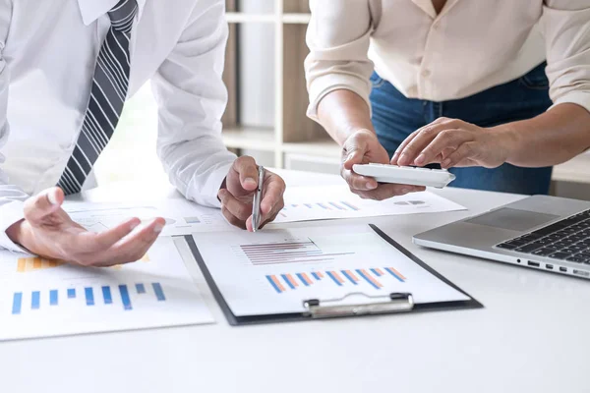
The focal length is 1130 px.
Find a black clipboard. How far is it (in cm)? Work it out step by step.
Location: (341, 309)
Edge pixels: (214, 295), (480, 304)
Size in the image = sqrt((480 - 214)**2 + (304 - 295)**2) = 266 px
Real size ~ 26.5 cm
Distance = focal length * real size / size in the image = 1130 * 26.5 / 266 = 112.6 cm
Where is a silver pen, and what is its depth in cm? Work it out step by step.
Location: (258, 200)
Edge pixels: (254, 231), (262, 166)
Size in the image = sqrt((262 - 254)**2 + (231 - 166)**2) = 65 px
Real size ~ 7.9 cm
Distance = focal length * real size / size in the image = 1130 * 7.9 / 65 = 137.3 cm
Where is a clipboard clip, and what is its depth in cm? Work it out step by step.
Location: (359, 305)
Edge pixels: (306, 308), (413, 302)
Size in the image = sqrt((413 - 306)**2 + (308 - 302)**2) = 107 px
Real size ~ 10.7 cm
Distance = focal length * real size / size in the image = 1130 * 10.7 / 107 = 113.0 cm
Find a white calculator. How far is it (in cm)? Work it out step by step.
Location: (406, 175)
Edge pixels: (352, 169), (454, 179)
Size in the image = sqrt((454 - 352)**2 + (179 - 169)**2) = 102 px
Real size ~ 12.3 cm
Distance = focal length * real size / size in the image = 1130 * 12.3 / 102 = 136.3 cm
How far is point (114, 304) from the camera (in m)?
1.131
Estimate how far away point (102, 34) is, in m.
1.506
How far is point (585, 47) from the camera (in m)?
1.741
